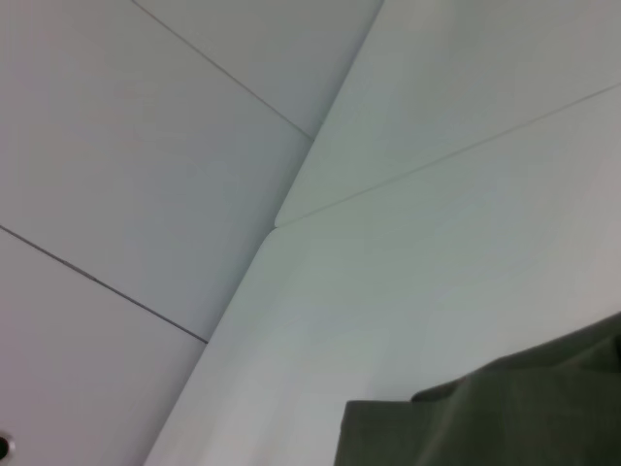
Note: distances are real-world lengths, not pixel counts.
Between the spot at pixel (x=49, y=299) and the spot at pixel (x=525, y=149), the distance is 65 centimeters.
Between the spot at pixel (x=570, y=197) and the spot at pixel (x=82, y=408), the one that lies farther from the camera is the spot at pixel (x=82, y=408).
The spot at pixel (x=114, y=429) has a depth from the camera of 82 centimeters.
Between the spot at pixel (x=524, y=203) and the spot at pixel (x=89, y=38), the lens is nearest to the spot at pixel (x=524, y=203).
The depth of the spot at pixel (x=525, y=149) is 46 centimeters.
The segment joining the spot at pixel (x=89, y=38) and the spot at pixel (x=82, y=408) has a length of 53 centimeters.
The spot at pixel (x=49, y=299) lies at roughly 81 centimeters from the camera.
